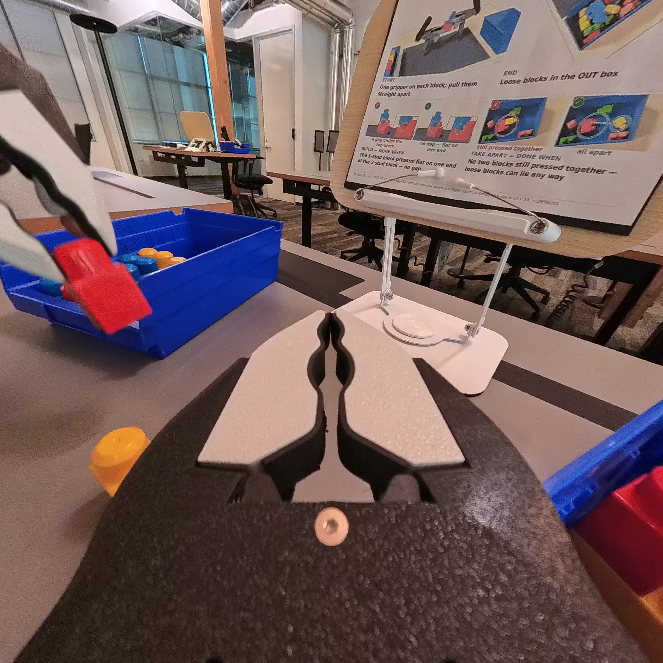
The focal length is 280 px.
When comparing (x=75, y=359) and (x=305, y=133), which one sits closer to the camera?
(x=75, y=359)

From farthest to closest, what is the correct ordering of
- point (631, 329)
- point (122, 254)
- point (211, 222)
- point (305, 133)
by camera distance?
point (305, 133) > point (631, 329) > point (211, 222) > point (122, 254)

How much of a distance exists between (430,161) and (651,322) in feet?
9.489

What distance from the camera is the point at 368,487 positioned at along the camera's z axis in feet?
0.687

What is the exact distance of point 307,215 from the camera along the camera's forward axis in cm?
254.7

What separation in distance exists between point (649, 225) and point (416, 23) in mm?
301

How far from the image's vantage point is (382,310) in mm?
438

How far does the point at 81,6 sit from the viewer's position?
14.760 ft

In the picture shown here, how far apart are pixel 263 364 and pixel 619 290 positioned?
278.1cm

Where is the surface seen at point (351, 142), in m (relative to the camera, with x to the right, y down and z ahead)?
(0.026, -0.242, 0.356)

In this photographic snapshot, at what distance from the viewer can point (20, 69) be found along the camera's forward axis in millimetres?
160

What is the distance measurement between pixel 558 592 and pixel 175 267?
32.8 centimetres

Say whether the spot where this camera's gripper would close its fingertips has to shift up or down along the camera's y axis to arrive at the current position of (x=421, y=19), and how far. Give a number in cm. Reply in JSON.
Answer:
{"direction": "up", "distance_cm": 31.9}

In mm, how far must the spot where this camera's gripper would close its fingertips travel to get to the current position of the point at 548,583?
117

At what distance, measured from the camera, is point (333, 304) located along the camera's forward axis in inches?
17.86

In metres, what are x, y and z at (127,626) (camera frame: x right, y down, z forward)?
(-0.029, 0.042, 0.039)

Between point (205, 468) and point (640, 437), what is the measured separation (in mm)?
211

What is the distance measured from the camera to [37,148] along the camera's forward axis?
6.43 inches

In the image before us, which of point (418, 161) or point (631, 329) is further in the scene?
point (631, 329)

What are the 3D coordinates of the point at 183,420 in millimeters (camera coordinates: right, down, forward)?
(-39, 23, 74)

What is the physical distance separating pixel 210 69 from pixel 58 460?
5.109m

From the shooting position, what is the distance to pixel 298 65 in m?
4.245

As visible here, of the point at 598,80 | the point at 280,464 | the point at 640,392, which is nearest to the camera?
the point at 280,464

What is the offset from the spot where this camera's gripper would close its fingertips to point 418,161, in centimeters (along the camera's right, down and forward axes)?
(9.5, -17.8, 16.1)

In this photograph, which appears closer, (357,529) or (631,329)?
(357,529)

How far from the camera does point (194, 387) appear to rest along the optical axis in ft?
0.926

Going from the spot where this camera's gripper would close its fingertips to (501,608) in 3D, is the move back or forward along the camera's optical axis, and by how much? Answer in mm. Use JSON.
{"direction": "back", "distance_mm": 103}
